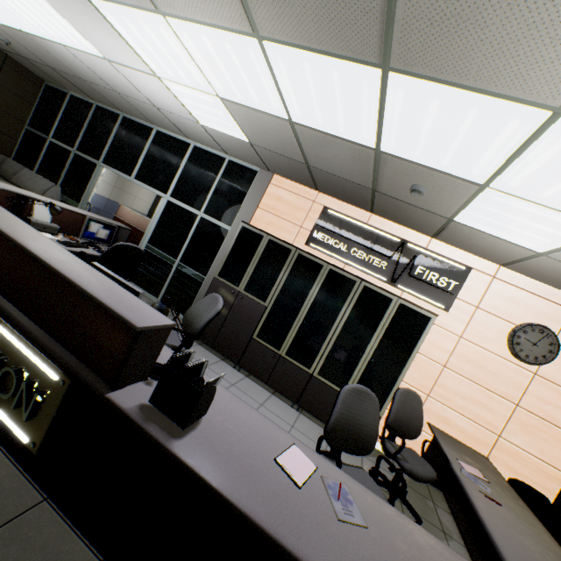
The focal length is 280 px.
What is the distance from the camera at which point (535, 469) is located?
12.4ft

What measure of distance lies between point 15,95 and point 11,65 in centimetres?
62

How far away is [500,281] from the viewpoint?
161 inches

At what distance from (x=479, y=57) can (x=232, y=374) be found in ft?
14.0

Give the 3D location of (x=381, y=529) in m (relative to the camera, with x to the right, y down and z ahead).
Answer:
(0.58, 1.42, 1.60)

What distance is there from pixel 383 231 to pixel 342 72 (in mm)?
2906

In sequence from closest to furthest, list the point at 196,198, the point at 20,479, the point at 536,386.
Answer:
1. the point at 20,479
2. the point at 536,386
3. the point at 196,198

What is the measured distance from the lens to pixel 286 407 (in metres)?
4.19

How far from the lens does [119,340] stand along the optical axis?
1.64 metres

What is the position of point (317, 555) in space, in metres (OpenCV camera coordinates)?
(0.17, 1.23, 1.26)

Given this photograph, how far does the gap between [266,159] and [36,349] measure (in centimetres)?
396

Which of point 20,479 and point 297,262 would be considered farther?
point 297,262

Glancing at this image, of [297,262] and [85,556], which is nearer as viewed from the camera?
[85,556]

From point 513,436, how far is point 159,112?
7.59 metres

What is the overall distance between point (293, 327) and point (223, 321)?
1186 mm

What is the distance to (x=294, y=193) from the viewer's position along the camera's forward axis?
16.7 feet

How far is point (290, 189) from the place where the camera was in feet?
16.8

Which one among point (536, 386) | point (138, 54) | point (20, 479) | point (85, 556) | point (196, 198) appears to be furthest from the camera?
point (196, 198)

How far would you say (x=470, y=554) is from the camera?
9.79 feet

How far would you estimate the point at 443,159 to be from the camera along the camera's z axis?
2408 mm

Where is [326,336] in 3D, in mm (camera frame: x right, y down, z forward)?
(686, 829, 4180)

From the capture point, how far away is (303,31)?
72.7 inches

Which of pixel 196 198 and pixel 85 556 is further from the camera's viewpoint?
pixel 196 198
